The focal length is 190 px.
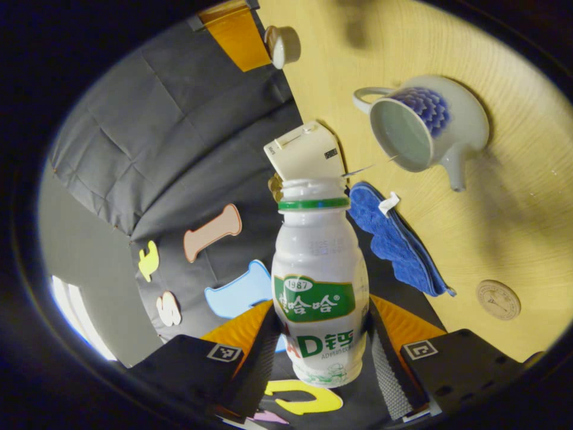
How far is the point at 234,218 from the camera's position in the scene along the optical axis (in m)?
0.669

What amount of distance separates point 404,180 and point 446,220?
10.0 cm

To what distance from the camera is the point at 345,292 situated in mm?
88

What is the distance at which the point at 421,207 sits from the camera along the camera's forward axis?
0.817 feet

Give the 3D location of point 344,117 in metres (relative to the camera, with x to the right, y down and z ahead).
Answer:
(0.099, -0.208, 0.303)

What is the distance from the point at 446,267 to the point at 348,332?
0.294 metres

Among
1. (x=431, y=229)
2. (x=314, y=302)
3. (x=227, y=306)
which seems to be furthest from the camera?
(x=227, y=306)

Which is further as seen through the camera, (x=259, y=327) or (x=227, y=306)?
(x=227, y=306)

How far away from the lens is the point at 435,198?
0.664 ft

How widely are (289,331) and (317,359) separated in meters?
0.032

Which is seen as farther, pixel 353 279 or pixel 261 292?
pixel 261 292

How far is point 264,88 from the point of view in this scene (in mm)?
643

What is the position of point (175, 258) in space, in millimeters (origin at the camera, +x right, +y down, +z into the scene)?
(-512, 213, 743)

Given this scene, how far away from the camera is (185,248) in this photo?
738 millimetres

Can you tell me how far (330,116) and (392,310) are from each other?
0.405 m

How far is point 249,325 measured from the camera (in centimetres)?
9.8

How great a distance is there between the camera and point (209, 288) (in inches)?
24.69
